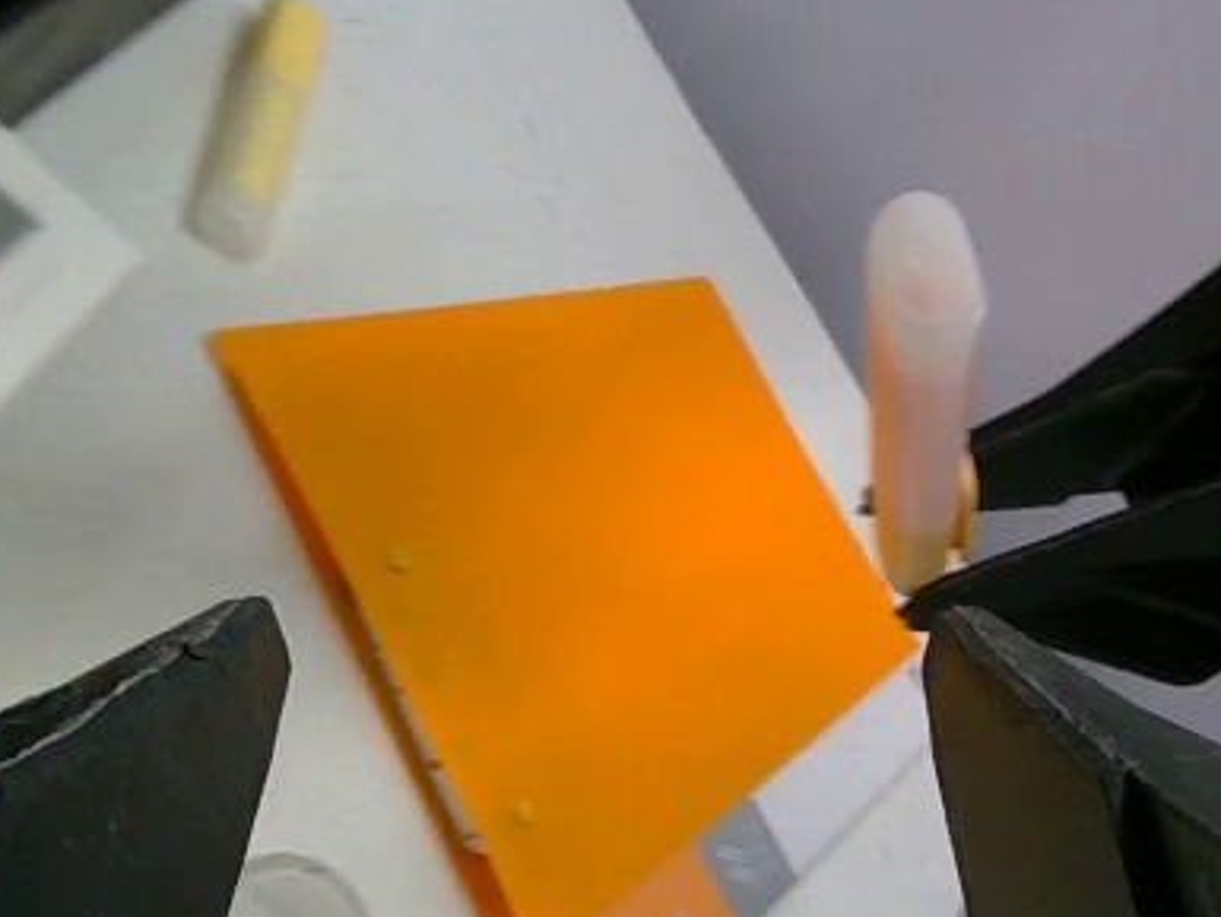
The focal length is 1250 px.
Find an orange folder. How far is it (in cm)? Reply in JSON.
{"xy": [607, 588], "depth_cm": 46.1}
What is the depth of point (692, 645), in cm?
48.1
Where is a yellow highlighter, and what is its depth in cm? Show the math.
Pixel: (255, 144)
Edges: (221, 115), (297, 137)
Size in the image = √((297 − 221)² + (137 − 115)²) = 79 px
Real size ≈ 2.5 cm
Depth = focal length × real size / size in the image = 1250 × 2.5 / 79 = 39.6 cm
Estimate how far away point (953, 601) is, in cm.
25.5
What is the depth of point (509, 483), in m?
0.447
